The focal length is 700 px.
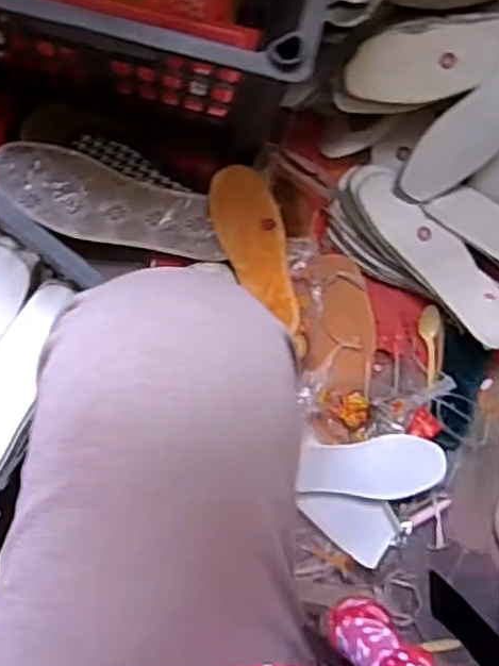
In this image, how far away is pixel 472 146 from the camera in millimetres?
745

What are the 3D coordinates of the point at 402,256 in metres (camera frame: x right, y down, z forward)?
(0.157, -0.082, 0.766)

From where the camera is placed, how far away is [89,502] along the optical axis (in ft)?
0.961

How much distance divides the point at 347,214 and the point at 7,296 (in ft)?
1.271

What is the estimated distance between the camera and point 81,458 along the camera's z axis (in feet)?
0.956

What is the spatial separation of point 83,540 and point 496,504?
0.625 meters

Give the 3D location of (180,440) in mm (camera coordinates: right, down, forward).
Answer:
(-30, 44, 293)

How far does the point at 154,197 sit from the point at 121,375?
0.461 metres

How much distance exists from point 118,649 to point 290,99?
54.8cm

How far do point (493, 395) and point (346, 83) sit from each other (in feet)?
1.241

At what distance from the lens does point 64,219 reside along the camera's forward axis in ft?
2.276

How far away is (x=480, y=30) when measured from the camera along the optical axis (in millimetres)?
693

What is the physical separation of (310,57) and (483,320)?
37.2cm

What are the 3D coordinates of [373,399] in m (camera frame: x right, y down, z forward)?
(0.127, 0.068, 0.771)

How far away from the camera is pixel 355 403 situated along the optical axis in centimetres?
76.9

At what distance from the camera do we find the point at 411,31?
68.1 centimetres

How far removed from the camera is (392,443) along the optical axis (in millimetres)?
782

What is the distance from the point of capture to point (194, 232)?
73.0 centimetres
